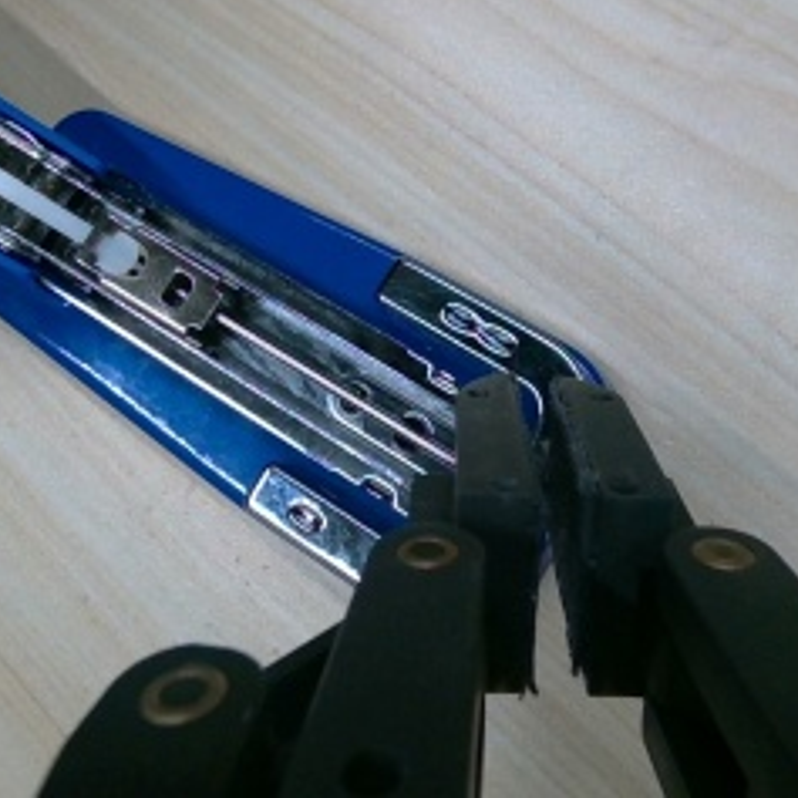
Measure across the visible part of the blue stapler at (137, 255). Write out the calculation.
Physical size: about 5.3 cm
Endpoints: (71, 373), (194, 156)
Apparent size = sqrt((194 - 71)^2 + (373 - 156)^2) = 249 px
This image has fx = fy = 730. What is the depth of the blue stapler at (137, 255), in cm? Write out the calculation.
Depth = focal length * physical size / apparent size = 730 * 5.3 / 249 = 15.5 cm
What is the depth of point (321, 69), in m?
0.160
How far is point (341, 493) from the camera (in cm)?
13.9
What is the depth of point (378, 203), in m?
0.153
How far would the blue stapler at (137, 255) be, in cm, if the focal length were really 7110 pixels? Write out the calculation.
Depth = focal length * physical size / apparent size = 7110 * 5.3 / 249 = 151.3 cm
